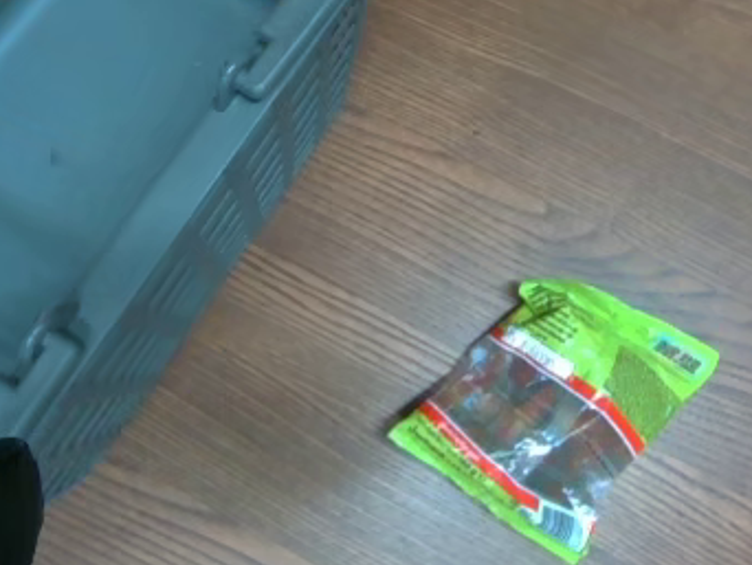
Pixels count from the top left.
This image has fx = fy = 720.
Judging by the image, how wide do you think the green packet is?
121 mm
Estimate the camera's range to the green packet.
443 mm
